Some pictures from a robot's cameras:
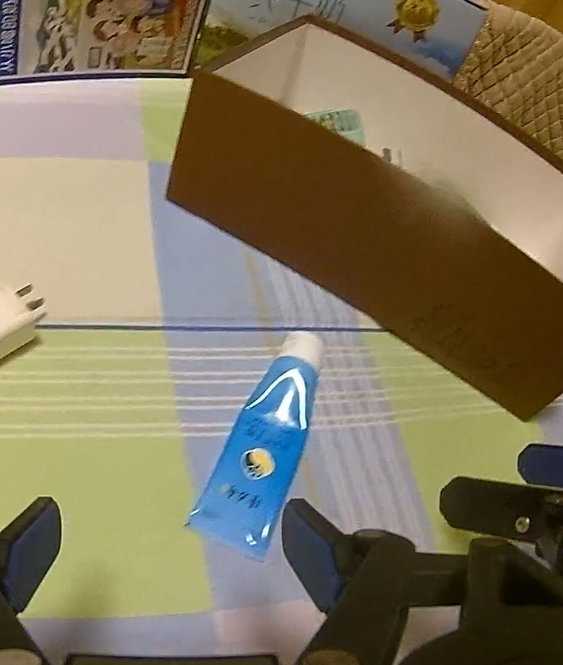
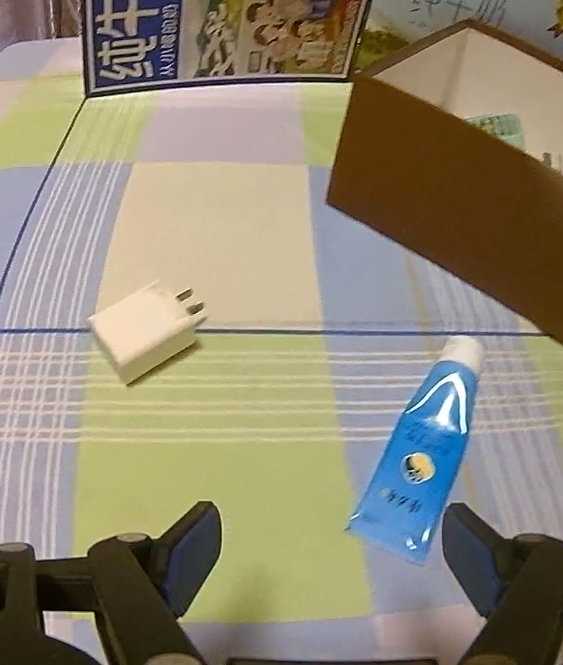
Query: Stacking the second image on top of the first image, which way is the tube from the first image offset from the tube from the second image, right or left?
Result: Left.
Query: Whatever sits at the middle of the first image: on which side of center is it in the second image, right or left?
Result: Right.
